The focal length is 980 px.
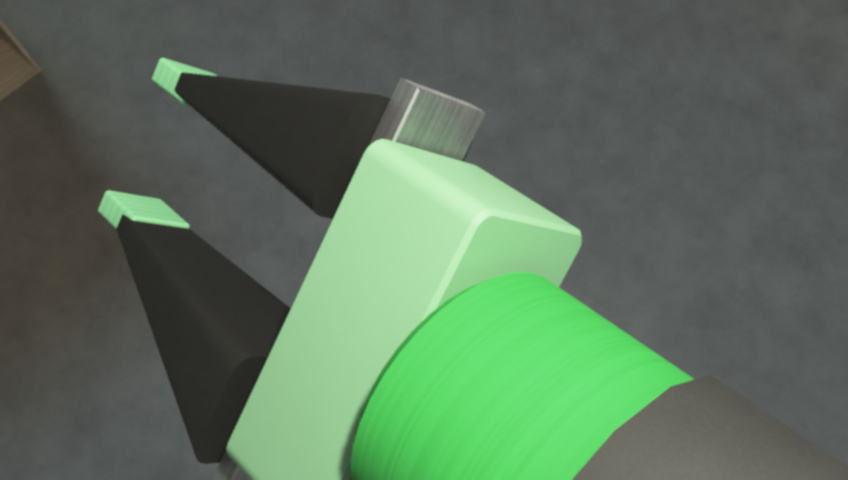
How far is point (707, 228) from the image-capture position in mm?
1378

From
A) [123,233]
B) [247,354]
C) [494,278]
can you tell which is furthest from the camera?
[123,233]

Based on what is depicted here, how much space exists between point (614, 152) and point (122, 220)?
3.990 feet

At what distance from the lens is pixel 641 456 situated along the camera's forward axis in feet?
0.477

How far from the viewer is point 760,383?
1314 mm

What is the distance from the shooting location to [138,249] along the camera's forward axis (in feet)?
0.806

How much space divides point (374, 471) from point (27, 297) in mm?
1295

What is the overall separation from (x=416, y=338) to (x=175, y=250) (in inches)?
3.84

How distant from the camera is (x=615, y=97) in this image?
4.718 ft

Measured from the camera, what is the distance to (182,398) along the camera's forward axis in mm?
219

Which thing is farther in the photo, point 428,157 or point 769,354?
point 769,354

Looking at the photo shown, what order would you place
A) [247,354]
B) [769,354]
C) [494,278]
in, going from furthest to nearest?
[769,354], [247,354], [494,278]

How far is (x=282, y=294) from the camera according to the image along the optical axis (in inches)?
53.20

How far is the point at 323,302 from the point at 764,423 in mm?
85

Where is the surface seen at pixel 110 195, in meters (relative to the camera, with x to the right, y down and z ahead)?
(-0.083, -0.012, 0.260)

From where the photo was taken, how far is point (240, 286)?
9.59 inches

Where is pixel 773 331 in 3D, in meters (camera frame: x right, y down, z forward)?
(0.474, 0.124, 1.335)

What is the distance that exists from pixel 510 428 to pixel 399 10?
1.378 meters

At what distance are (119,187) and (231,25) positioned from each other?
0.296 metres

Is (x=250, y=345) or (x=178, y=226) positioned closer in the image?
(x=250, y=345)

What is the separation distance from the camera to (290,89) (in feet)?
0.694

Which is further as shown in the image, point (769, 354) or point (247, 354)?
point (769, 354)

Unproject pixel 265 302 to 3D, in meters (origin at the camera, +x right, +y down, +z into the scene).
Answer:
(-0.039, 0.015, 0.241)
